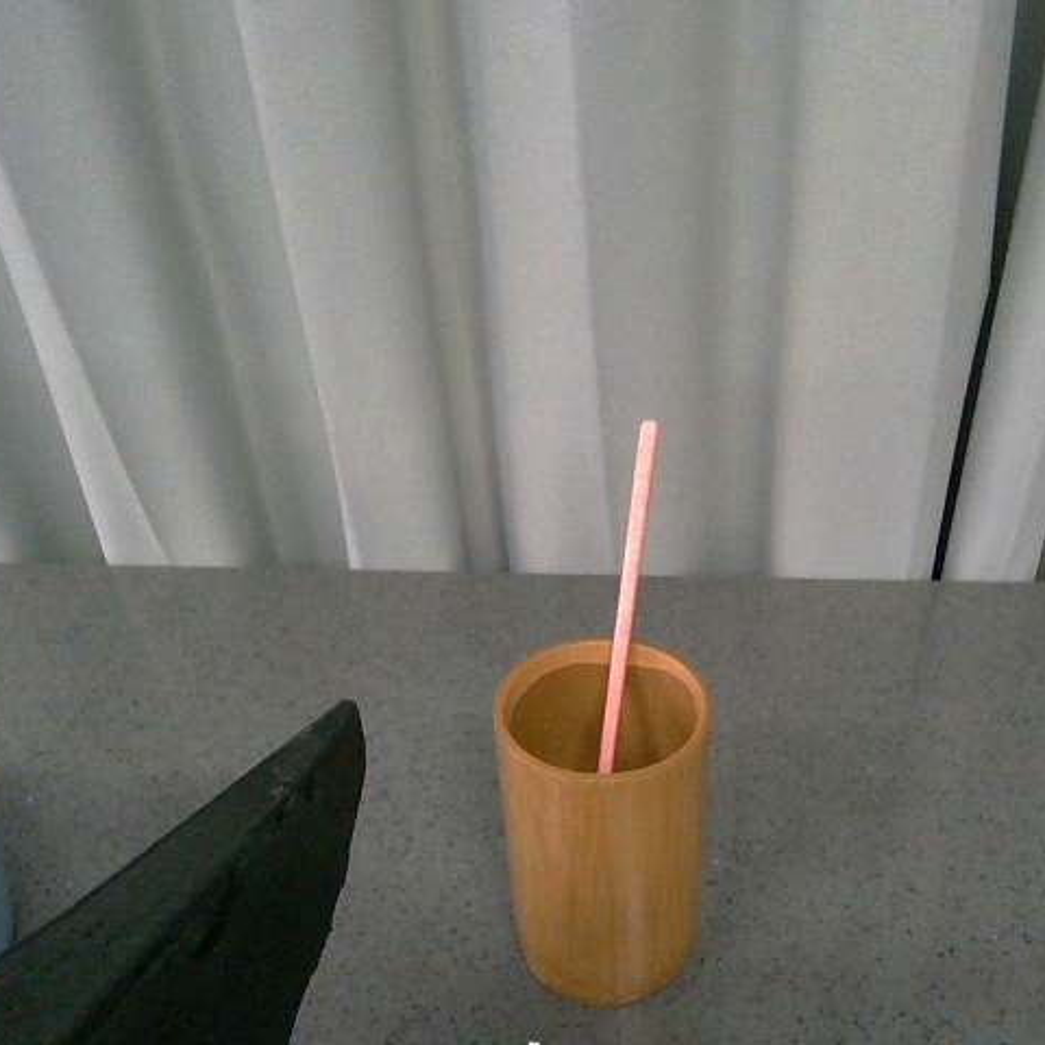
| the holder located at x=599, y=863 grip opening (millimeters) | 74 |
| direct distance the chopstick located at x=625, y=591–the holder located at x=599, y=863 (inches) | 4.1 |
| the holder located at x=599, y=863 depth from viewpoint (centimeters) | 31.0 |
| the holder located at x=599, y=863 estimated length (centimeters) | 14.7 |
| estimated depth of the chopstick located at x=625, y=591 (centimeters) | 35.1 |
